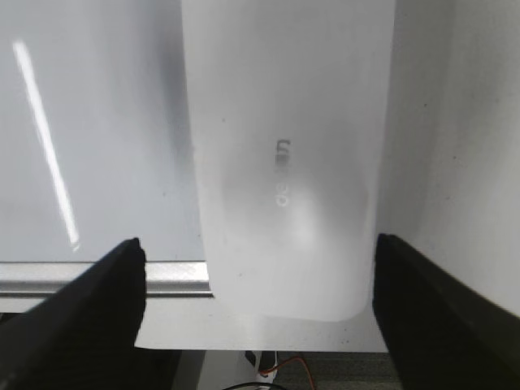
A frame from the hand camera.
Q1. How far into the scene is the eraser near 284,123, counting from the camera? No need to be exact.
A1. Roughly 5 in.

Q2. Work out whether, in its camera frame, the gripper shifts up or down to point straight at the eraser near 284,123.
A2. Up.

